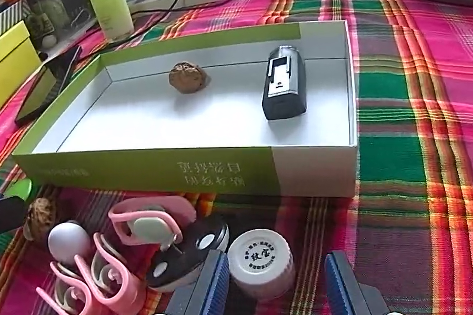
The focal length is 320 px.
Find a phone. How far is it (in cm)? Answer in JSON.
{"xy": [54, 76], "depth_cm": 34.0}
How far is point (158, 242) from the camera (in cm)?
14.1
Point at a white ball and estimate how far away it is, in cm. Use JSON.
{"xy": [69, 240], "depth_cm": 14.8}
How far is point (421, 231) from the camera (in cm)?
14.1
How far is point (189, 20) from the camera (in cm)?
37.6
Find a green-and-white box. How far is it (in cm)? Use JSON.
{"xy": [119, 128], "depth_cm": 23.8}
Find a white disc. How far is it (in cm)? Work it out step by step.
Location: (259, 254)
Opposite edges: (255, 230), (266, 299)
Apparent span = sqrt((266 - 255)^2 + (299 - 230)^2) = 70 px
Actual span: about 2.9 cm
Distance from the camera = focal length * actual span / apparent span = 320 * 2.9 / 70 = 13.3 cm
